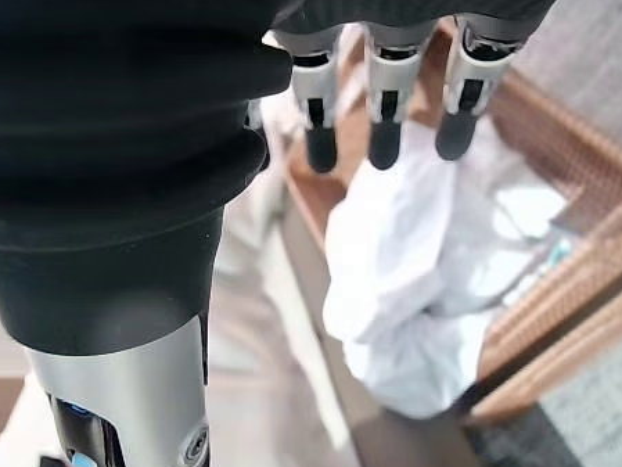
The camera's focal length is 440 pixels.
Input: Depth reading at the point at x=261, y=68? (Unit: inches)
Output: 2.6 in, roughly.
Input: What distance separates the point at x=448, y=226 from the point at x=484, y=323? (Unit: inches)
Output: Roughly 4.3 in.
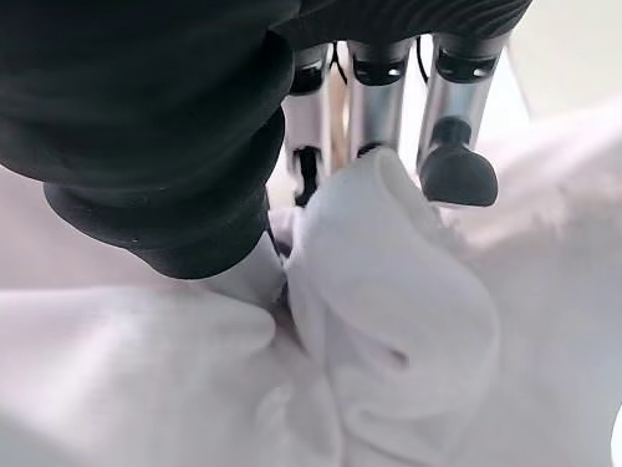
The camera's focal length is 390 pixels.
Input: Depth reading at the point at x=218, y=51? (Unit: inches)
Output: 1.9 in, roughly.
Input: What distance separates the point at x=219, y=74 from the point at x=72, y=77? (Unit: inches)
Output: Roughly 0.6 in.
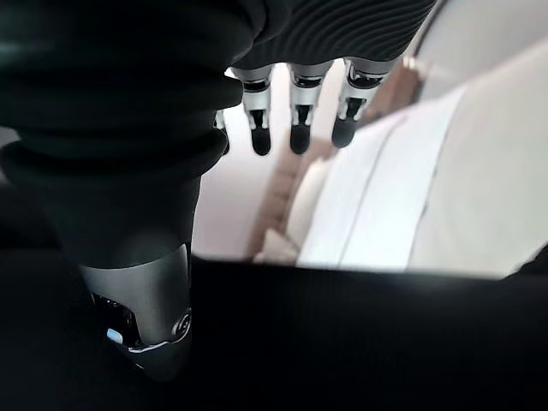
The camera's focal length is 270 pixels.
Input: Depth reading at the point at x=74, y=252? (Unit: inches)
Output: 2.6 in, roughly.
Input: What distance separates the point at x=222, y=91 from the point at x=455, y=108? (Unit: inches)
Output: Roughly 31.8 in.
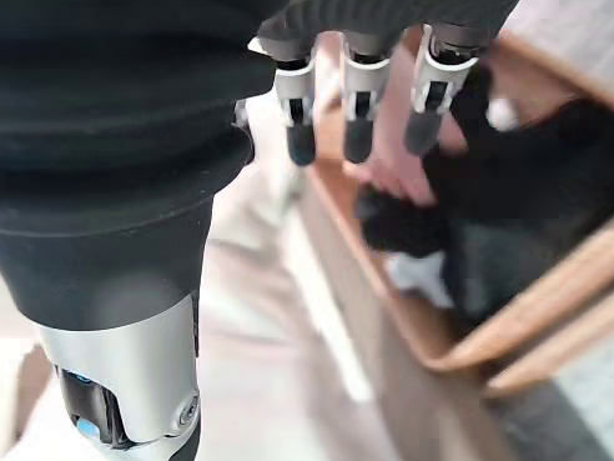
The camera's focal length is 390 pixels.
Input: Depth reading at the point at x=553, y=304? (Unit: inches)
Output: 15.6 in, roughly.
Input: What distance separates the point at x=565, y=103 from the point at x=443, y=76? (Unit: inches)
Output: Roughly 13.4 in.
